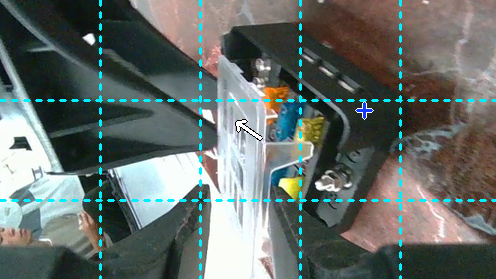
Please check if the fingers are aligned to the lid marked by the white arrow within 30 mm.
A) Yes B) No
A)
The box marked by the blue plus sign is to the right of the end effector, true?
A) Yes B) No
A)
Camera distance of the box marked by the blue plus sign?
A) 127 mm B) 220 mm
A)
